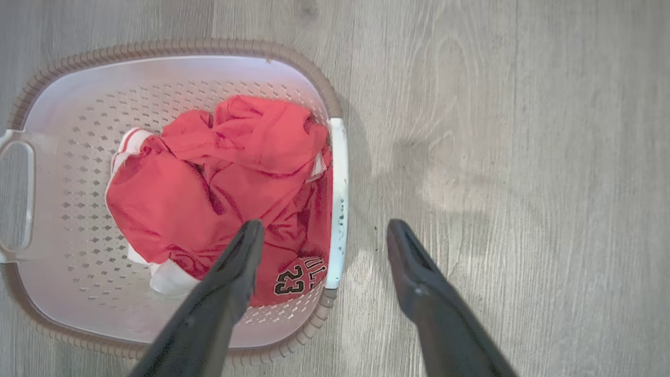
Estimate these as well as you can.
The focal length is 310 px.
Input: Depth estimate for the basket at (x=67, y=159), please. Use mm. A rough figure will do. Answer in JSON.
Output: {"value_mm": 282}
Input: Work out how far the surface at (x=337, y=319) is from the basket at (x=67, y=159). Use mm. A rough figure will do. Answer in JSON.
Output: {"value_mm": 330}
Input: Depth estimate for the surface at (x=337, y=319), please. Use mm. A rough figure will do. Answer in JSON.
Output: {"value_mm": 363}
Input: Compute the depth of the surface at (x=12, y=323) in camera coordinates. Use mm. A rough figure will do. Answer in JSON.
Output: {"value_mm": 406}
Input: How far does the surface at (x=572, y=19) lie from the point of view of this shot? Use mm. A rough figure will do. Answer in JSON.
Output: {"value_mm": 336}
